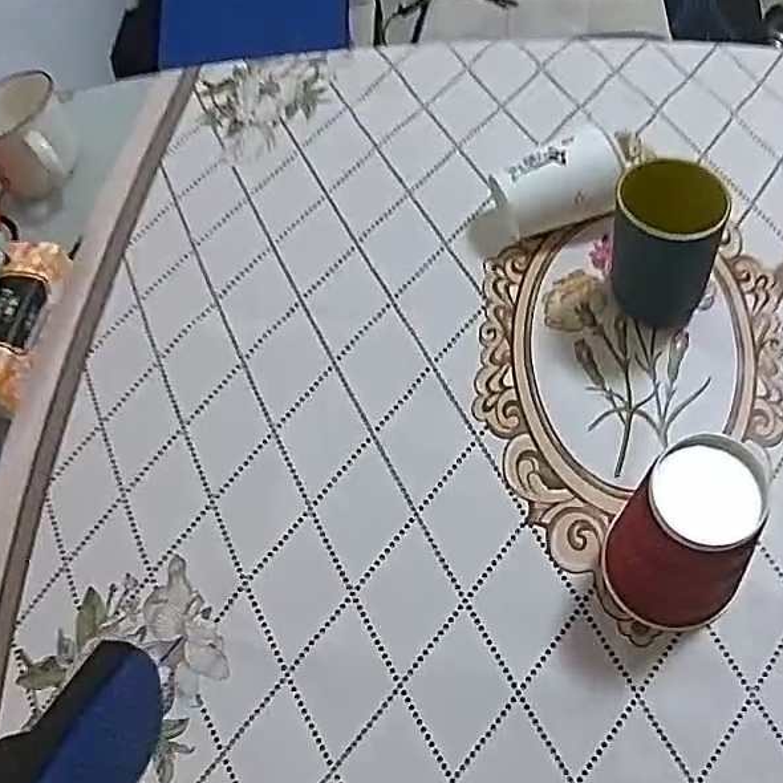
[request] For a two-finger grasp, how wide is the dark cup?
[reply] 6.7 cm
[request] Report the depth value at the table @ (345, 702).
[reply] 45.3 cm
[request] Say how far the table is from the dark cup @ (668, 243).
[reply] 33.4 cm
